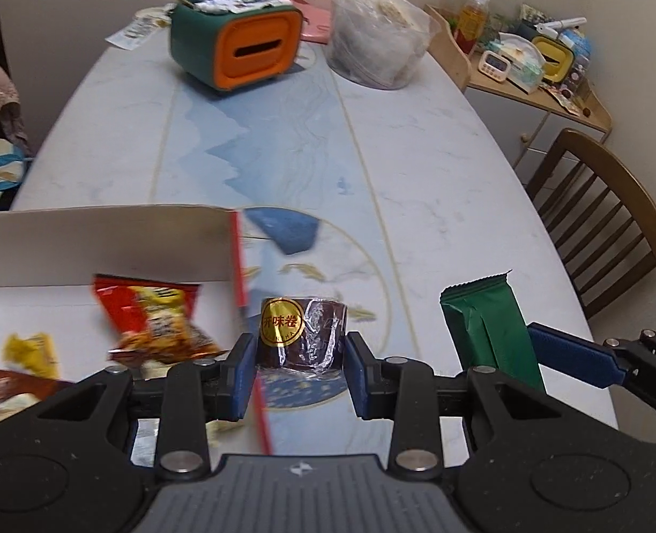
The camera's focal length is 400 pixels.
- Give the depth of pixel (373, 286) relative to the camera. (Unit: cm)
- 45.0 cm.
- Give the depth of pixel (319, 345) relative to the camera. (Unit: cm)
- 14.0 cm.
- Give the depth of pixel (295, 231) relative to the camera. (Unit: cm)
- 46.8 cm.
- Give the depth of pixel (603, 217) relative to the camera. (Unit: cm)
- 92.1 cm.
